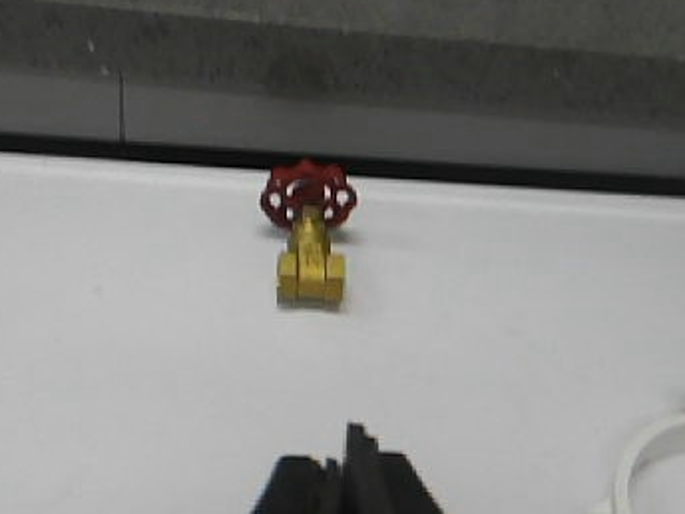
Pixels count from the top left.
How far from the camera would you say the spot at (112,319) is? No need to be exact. 475 mm
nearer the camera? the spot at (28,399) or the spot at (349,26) The spot at (28,399)
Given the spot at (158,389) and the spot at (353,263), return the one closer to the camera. The spot at (158,389)
